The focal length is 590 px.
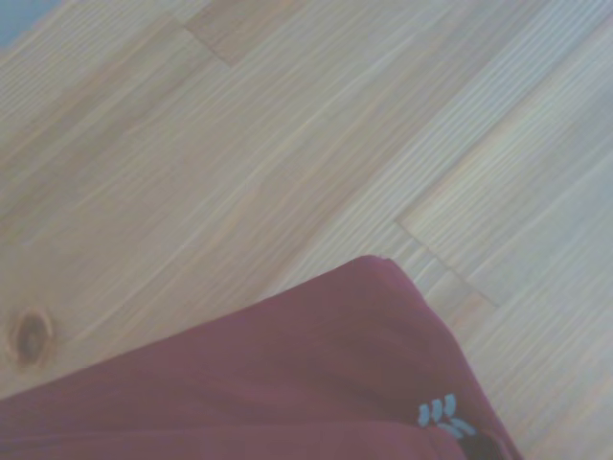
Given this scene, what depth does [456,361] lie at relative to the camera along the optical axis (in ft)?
0.62

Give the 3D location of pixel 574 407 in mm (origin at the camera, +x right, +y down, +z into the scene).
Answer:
(82, 53, 181)

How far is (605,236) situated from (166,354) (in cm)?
15.3

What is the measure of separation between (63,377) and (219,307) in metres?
0.06

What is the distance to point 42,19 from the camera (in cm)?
26.2

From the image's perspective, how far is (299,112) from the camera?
23.0cm

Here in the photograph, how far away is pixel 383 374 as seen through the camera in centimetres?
19.1

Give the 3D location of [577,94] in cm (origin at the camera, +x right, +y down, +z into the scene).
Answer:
(10.0, -5.1, 21.7)

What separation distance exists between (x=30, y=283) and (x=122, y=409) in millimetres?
61

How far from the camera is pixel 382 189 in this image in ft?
0.70

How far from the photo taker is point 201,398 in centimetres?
19.6

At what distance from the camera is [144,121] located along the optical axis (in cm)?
23.7

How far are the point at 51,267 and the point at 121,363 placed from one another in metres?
0.05

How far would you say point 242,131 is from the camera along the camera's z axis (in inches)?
9.05

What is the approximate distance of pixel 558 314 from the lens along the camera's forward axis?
19.1 centimetres

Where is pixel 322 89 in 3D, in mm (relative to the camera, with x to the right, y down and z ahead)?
(7, -56, 232)

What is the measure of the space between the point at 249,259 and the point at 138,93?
0.09m

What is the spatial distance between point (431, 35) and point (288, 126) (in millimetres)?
67
